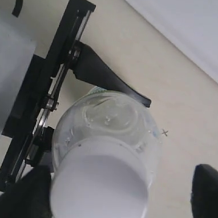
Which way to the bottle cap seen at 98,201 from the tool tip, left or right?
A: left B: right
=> A
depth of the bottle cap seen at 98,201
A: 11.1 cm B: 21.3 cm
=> A
